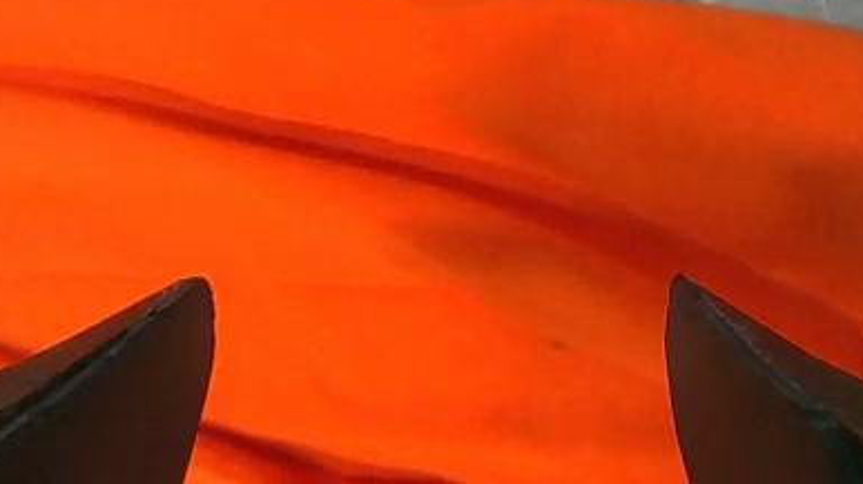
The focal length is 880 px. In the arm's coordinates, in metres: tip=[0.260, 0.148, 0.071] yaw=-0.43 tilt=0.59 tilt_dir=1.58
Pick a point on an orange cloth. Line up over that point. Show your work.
Orange cloth: pixel (440, 186)
Spot straight below the gripper: (511, 198)
Offset right in the image ≈ -0.017 m
Offset up in the image ≈ 0.001 m
Image right, in the arm's axes = (cos(yaw), sin(yaw)) = (cos(-0.43), sin(-0.43)) = (0.909, -0.417)
Image up, in the arm's axes = (-sin(yaw), cos(yaw)) = (0.417, 0.909)
Move = offset right × image right + offset up × image up = -0.017 × (0.909, -0.417) + 0.001 × (0.417, 0.909) = (-0.015, 0.008) m
New position = tip + move = (0.260, 0.148) + (-0.015, 0.008) = (0.245, 0.156) m
Length of the move = √((-0.015)² + 0.008²) = 0.017 m
Lined up already (within 0.02 m)? 0.017 < 0.02, so yes
